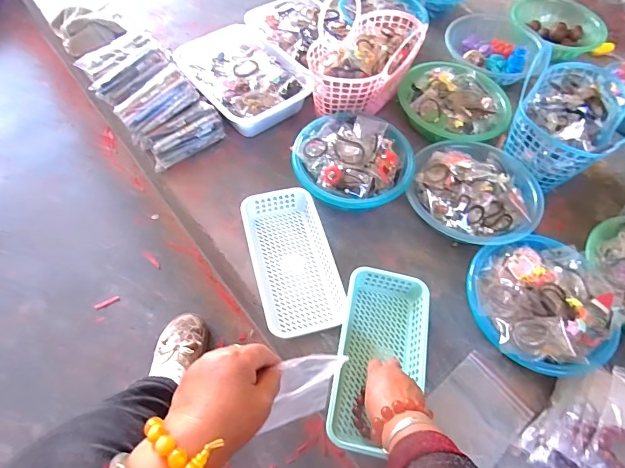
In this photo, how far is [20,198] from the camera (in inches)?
36.43

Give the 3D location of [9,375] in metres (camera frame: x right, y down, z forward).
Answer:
(-0.576, 0.270, 0.757)

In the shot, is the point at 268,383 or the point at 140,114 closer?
the point at 268,383

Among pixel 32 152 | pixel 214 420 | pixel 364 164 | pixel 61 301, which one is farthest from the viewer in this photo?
pixel 32 152

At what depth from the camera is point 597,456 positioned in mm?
467

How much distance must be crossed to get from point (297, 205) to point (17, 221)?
2.139 ft

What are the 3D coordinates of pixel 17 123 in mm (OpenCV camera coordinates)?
(-791, -298, 1067)

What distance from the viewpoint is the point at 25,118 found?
42.51 inches

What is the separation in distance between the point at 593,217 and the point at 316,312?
0.591 meters

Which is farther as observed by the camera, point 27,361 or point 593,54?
point 593,54

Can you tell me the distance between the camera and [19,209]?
908 mm

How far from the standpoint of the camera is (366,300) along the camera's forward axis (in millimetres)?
654

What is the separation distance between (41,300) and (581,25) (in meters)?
1.501

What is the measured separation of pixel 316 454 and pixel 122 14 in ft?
3.745

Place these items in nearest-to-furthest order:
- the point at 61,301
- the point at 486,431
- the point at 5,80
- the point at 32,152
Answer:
the point at 486,431
the point at 61,301
the point at 32,152
the point at 5,80

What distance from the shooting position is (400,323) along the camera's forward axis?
652mm

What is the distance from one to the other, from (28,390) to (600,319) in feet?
3.274

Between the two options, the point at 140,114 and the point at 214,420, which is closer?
the point at 214,420

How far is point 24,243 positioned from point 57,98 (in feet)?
1.567

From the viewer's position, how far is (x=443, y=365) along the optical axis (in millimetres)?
633

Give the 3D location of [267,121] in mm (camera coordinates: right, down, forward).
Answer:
(-95, -238, 842)

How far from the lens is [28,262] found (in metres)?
0.843

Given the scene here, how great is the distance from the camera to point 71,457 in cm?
33.5
